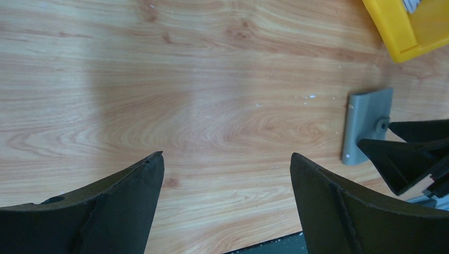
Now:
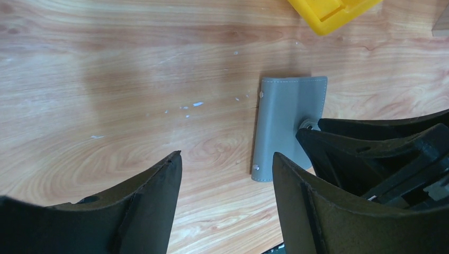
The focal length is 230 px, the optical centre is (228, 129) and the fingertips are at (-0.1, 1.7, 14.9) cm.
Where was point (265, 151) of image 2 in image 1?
[351, 142]
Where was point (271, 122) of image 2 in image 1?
[356, 122]
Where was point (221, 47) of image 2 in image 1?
[332, 61]
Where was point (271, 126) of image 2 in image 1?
[355, 125]
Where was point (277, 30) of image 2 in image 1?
[365, 56]
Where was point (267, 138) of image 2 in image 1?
[353, 134]
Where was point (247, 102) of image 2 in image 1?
[338, 101]
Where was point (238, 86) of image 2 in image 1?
[335, 89]
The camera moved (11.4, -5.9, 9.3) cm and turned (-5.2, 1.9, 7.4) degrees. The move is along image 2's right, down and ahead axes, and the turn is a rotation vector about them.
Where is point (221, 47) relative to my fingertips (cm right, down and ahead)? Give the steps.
Same point in image 1: (332, 61)
Lens distortion: small
Corrected for the turn = (332, 61) rotated by (5.2, -1.9, -7.4) degrees = (315, 26)
Shift in x = 315 − 221 = 94 px
Pixels from centre = 315 − 228 = 87 px
Depth = (focal length × move right − pixels from centre × move ahead) ÷ shift = (230 × 11.4 − 87 × 9.3) ÷ 94 = (2622 − 809.1) ÷ 94 = 1812.9 ÷ 94 = 19.3 cm
Right of the camera = (x − centre x) × depth ÷ focal length = (221 − 228) × 19.3 ÷ 230 = -0.6 cm
Down from the camera = (y − centre y) × depth ÷ focal length = (47 − 129) × 19.3 ÷ 230 = -6.9 cm
From the fingertips = (right, down, depth) − fingertips = (-0.6, -6.9, 19.3) − (-0.1, 1.7, 14.9) = (-0.5, -8.6, 4.4) cm
Between the fingers? no
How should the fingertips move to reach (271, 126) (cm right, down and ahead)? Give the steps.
Same point in image 1: (355, 125)
Lens distortion: small
Corrected for the turn = (355, 125) rotated by (5.2, -1.9, -7.4) degrees = (343, 89)
Shift in x = 343 − 271 = 72 px
Pixels from centre = 343 − 228 = 115 px
Depth = (focal length × move right − pixels from centre × move ahead) ÷ shift = (230 × 11.4 − 115 × 9.3) ÷ 72 = (2622 − 1069.5) ÷ 72 = 1552.5 ÷ 72 = 21.6 cm
Right of the camera = (x − centre x) × depth ÷ focal length = (271 − 228) × 21.6 ÷ 230 = 4.0 cm
Down from the camera = (y − centre y) × depth ÷ focal length = (126 − 129) × 21.6 ÷ 230 = -0.3 cm
From the fingertips = (right, down, depth) − fingertips = (4.0, -0.3, 21.6) − (-0.1, 1.7, 14.9) = (4.1, -2.0, 6.7) cm
Between the fingers? no
